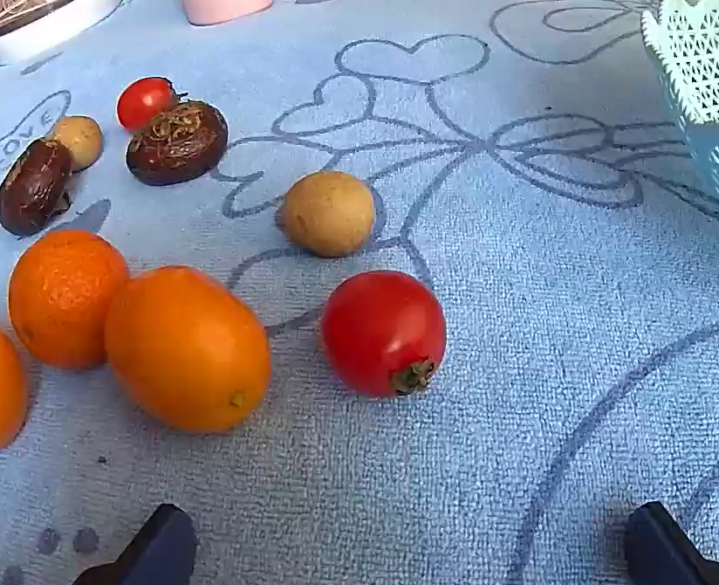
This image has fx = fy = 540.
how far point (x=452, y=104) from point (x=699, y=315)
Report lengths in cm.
Somewhere around 13.3 cm.
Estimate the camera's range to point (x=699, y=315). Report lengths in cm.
Approximately 13.4 cm.
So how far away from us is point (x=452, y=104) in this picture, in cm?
The camera is 21.6 cm from point (x=452, y=104).
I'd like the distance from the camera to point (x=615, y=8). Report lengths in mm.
I'd say 310 mm.
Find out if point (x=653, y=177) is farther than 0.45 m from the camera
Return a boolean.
False
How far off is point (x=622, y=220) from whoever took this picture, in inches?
6.5 in.
